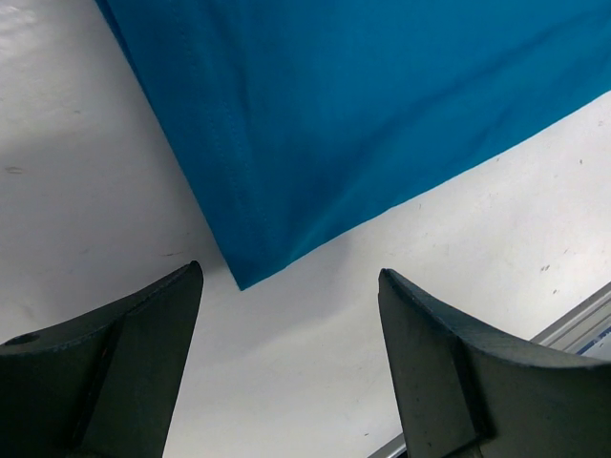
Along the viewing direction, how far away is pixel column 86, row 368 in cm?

7.3

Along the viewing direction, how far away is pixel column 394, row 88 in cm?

15.4

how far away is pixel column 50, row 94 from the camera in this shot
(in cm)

10.8

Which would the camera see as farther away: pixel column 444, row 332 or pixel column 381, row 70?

pixel column 381, row 70

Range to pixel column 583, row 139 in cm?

23.0

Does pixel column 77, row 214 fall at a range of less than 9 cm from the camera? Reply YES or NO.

NO.

